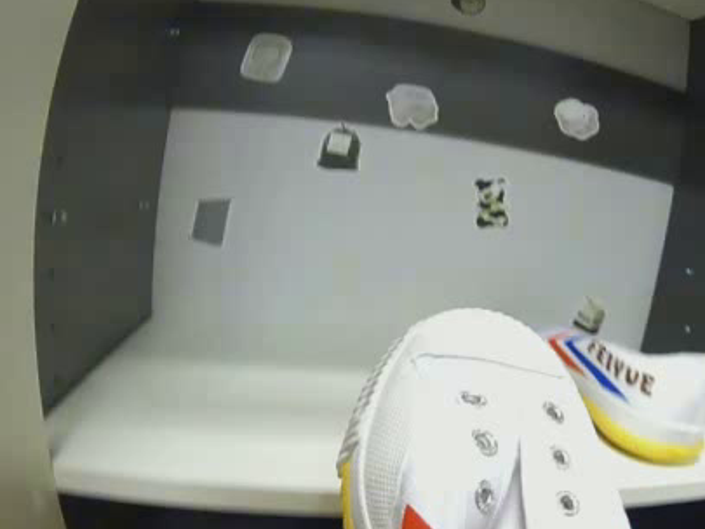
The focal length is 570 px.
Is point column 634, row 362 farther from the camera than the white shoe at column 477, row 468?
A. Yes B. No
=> A. Yes
